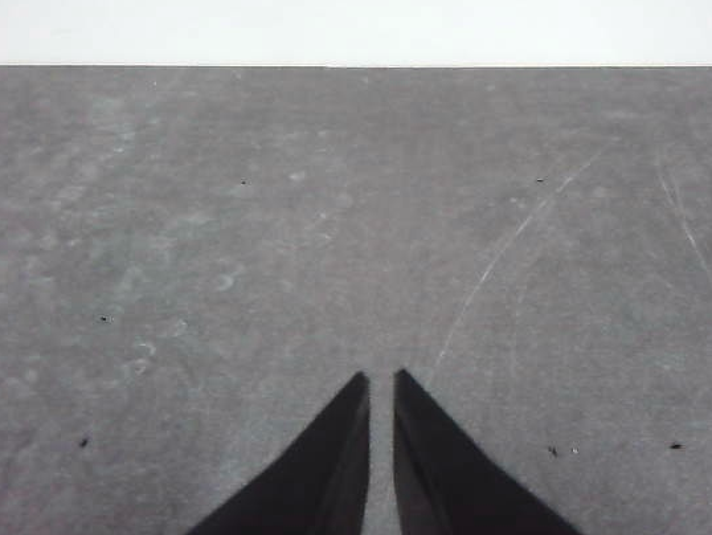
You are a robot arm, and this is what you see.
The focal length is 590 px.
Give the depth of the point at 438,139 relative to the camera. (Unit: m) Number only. 0.512
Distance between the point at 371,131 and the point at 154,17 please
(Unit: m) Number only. 0.297
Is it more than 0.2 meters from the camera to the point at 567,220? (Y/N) Y
